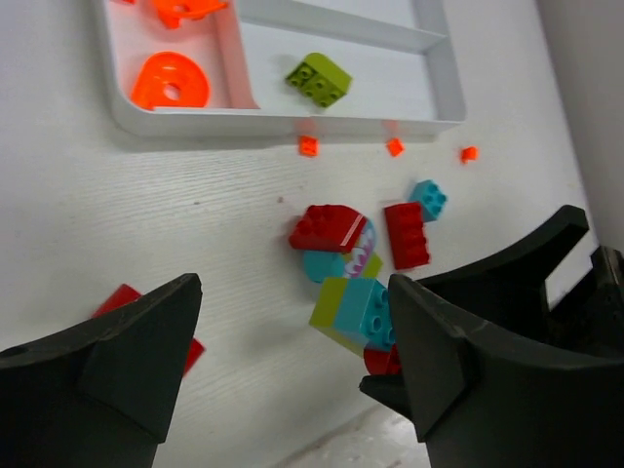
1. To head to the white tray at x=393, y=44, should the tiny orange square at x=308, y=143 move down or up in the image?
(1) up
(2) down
(1) up
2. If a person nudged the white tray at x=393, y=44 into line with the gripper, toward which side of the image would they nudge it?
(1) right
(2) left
(2) left
